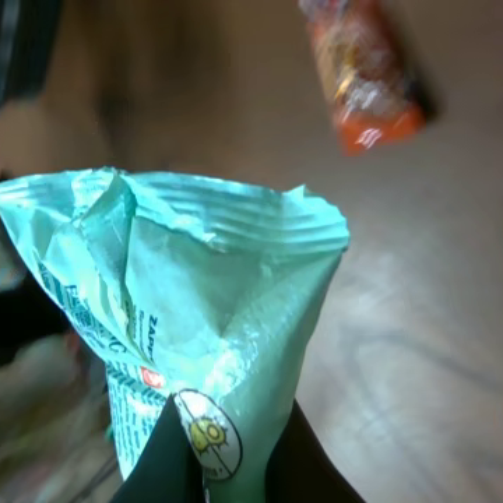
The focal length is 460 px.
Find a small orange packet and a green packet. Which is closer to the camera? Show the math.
Small orange packet: at (379, 116), depth: about 24.3 cm
Green packet: at (183, 263), depth: about 8.2 cm
Depths: 8.2 < 24.3
Closer: green packet
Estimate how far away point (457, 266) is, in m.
0.244
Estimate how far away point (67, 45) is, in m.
0.435
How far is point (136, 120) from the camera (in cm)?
39.1
